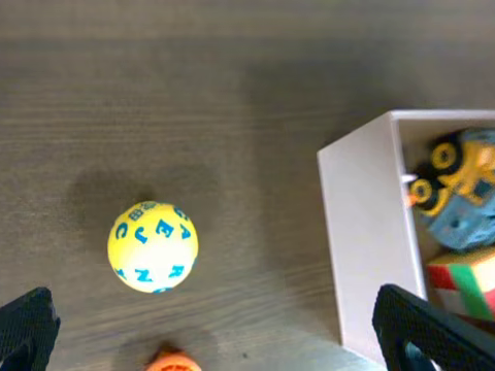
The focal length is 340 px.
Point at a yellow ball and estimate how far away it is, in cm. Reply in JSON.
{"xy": [152, 241], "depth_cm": 22.3}
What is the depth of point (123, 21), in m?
0.320
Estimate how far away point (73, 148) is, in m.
0.288
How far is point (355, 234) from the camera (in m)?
0.274
